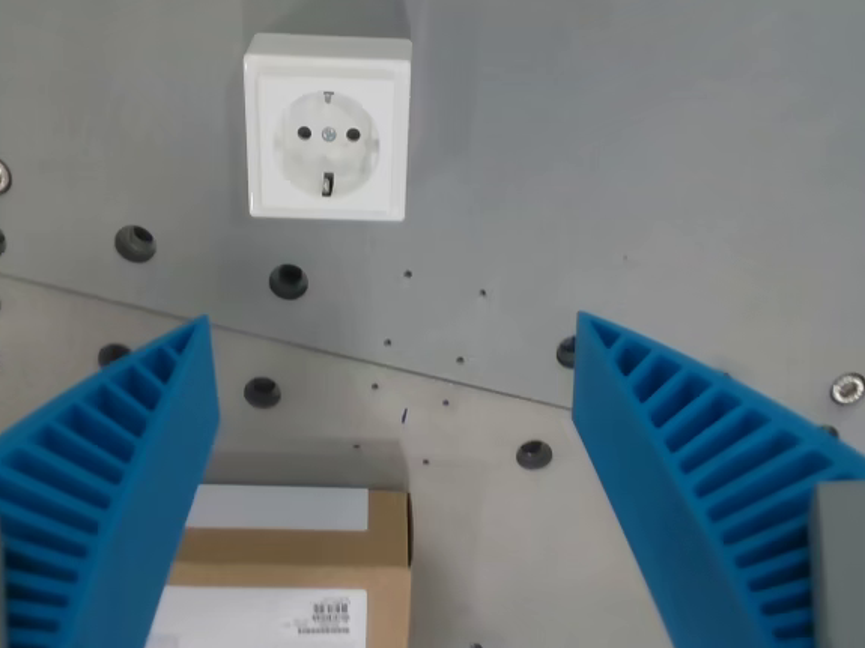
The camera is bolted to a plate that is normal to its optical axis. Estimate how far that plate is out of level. 26°
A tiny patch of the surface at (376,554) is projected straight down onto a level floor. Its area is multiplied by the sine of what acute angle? 2°
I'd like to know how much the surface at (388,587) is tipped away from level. 5°
